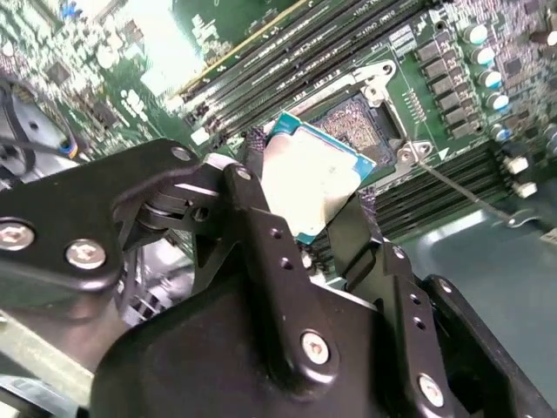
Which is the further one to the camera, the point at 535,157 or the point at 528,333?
the point at 535,157

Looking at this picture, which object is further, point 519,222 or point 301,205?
point 519,222

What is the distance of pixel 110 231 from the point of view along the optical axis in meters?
0.068

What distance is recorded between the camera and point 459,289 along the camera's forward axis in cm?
20.4

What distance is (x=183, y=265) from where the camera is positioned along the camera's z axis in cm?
30.2

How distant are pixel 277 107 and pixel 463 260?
151mm

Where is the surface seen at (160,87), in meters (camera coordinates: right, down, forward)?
(-0.069, -0.071, 0.204)

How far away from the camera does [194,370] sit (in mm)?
55

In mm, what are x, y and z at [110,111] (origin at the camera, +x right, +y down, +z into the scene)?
(-103, -59, 214)

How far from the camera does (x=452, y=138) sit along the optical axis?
210 millimetres

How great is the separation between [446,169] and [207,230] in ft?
0.573

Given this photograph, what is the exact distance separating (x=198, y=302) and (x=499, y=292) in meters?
0.187

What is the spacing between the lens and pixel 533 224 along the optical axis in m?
0.208

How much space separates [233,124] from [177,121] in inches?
1.42

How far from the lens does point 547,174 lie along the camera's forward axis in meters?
0.220

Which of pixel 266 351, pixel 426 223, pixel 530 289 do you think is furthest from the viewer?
pixel 426 223

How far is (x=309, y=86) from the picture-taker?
19.6 cm

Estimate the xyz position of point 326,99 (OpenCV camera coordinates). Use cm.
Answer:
(2.9, -6.2, 20.0)

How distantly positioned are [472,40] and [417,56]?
0.026 metres

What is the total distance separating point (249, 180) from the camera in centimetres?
10.8

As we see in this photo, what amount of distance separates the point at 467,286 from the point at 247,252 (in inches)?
6.88

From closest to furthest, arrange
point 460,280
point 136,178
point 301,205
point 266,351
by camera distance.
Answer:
point 266,351, point 136,178, point 301,205, point 460,280

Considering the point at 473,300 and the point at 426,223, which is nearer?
the point at 473,300
